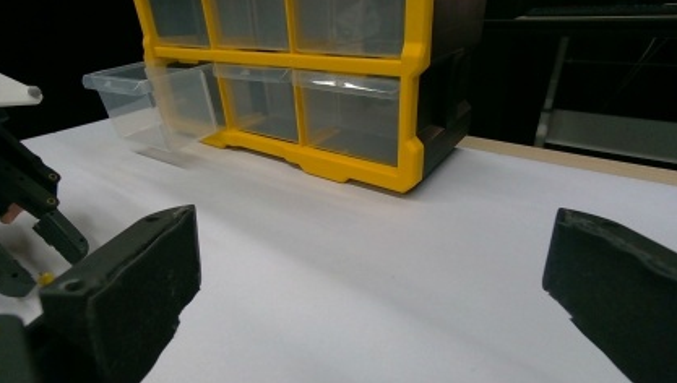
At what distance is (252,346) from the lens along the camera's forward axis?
194 mm

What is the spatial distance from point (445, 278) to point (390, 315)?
0.050 m

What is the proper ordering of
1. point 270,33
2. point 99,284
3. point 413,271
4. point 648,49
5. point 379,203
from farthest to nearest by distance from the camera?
point 648,49
point 270,33
point 379,203
point 413,271
point 99,284

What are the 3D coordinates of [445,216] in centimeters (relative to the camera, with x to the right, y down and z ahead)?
(9.0, 2.1, 29.8)

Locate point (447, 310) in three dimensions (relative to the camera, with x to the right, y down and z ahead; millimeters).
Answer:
(65, 71, 210)

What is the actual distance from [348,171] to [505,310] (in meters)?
0.186

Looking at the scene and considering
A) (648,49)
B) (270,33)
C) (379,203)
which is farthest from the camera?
(648,49)

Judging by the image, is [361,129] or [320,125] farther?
[320,125]

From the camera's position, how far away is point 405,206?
31.2cm

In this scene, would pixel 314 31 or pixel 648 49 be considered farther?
pixel 648 49

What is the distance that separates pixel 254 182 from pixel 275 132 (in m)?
0.070

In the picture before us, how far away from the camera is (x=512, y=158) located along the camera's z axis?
39.1 centimetres

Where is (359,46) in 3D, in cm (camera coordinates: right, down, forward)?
(1.8, -12.2, 29.5)

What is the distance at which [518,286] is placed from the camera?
22.4cm

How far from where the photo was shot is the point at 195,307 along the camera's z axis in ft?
0.723

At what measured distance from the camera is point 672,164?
1.340 meters

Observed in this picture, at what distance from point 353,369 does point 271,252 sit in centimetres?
11.3

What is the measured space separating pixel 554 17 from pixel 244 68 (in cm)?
90.6

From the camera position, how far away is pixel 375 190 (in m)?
0.342

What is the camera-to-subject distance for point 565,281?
80mm

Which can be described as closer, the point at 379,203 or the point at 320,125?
the point at 379,203

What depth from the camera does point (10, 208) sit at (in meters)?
0.264

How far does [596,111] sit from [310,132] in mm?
1536
